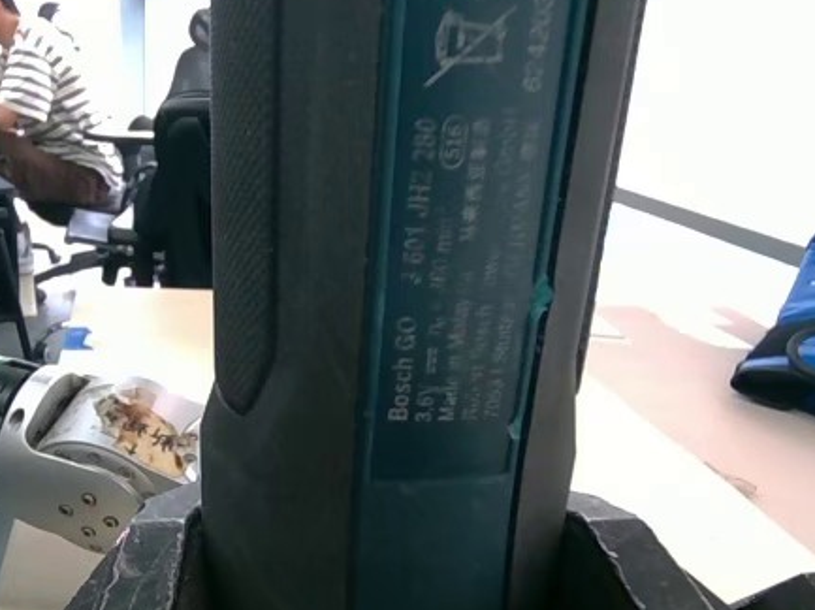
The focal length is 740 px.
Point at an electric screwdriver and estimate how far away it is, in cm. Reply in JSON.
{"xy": [420, 123], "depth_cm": 5.5}
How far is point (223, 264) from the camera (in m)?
0.065
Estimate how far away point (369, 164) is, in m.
0.056
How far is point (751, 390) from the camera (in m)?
0.592
